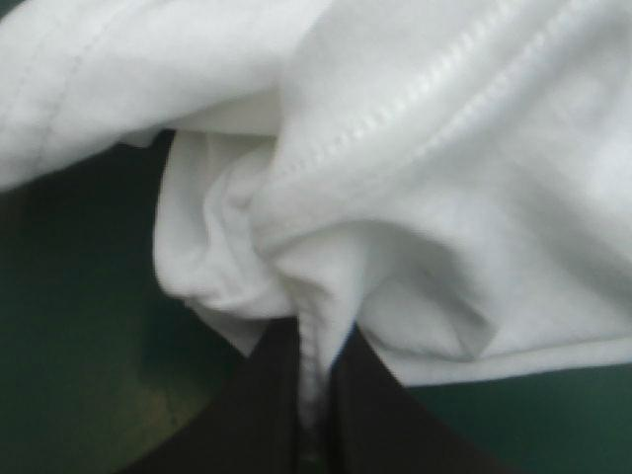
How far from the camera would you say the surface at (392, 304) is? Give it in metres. 0.119 m.
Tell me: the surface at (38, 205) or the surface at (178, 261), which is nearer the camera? The surface at (178, 261).
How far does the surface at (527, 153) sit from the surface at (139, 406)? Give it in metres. 0.117 m.
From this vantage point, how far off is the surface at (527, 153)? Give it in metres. 0.114 m.
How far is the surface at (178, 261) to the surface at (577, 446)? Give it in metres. 0.108 m.
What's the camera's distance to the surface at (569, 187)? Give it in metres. 0.114 m.
